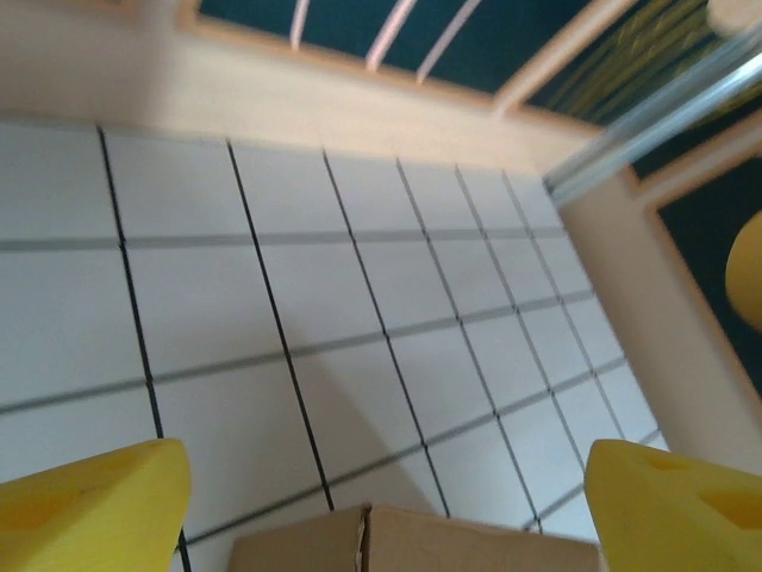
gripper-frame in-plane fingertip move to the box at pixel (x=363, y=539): 0.008m to the left, 0.096m down
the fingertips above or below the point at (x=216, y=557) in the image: above
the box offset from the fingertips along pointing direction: 0.051m
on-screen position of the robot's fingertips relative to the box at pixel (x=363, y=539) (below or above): above
